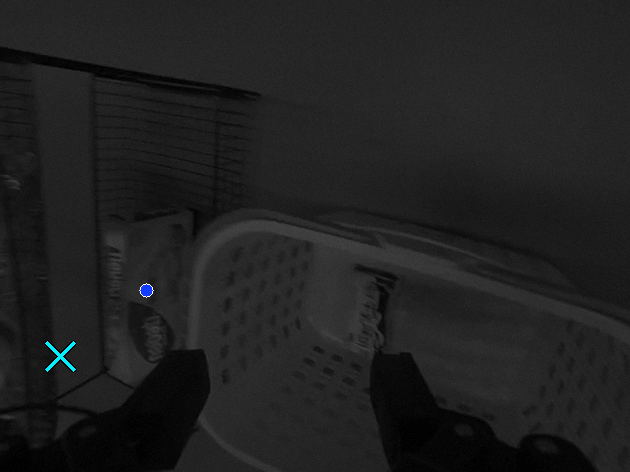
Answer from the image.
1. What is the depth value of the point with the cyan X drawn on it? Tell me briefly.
66.1cm.
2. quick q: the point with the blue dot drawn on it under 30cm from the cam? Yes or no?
no
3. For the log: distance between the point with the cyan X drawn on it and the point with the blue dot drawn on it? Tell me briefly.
Approximately 37.4cm.
